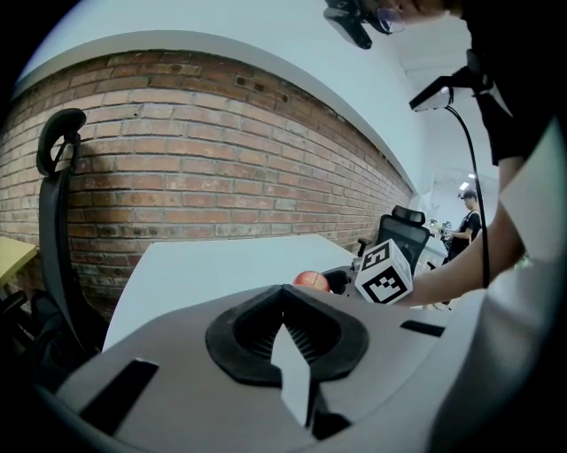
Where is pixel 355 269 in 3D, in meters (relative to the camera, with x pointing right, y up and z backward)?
(0.132, -0.081, -0.214)

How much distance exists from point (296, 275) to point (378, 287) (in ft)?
0.848

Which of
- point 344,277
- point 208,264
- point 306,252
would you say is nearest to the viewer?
point 344,277

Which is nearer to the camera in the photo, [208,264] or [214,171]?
[208,264]

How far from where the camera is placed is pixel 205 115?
331 mm

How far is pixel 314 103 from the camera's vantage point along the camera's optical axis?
0.492m

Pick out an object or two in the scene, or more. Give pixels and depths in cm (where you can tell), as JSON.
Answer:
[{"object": "brick wall", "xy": [213, 176], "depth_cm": 41.6}, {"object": "black office chair", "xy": [55, 221]}, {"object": "apple", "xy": [310, 281], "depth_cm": 24.1}]

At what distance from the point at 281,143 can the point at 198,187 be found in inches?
14.09

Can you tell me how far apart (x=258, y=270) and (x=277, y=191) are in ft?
1.096

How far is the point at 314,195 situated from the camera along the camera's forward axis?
666 millimetres

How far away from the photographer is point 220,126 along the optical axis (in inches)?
14.48

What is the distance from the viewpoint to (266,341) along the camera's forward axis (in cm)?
7.9

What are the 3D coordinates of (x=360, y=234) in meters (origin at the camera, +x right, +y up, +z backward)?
(0.694, -0.096, -1.083)

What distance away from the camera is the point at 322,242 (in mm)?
654

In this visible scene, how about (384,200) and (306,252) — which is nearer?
(306,252)

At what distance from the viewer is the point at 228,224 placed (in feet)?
1.633

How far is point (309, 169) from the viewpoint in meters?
0.602

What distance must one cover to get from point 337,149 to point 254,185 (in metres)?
0.504
